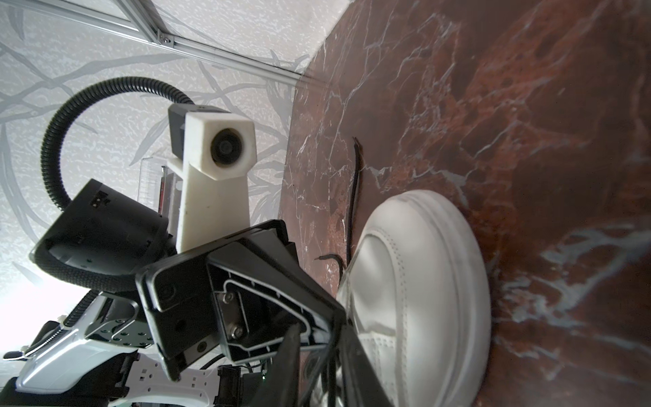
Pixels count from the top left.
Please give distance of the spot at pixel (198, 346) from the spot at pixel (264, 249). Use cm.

about 7.2 cm

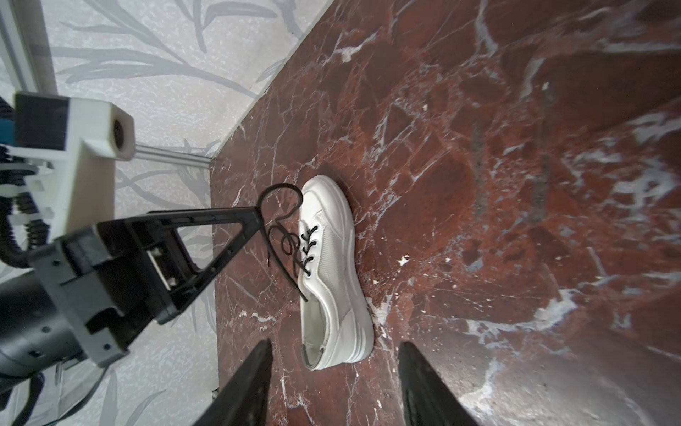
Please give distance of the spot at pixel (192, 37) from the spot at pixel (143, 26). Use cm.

about 7.7 cm

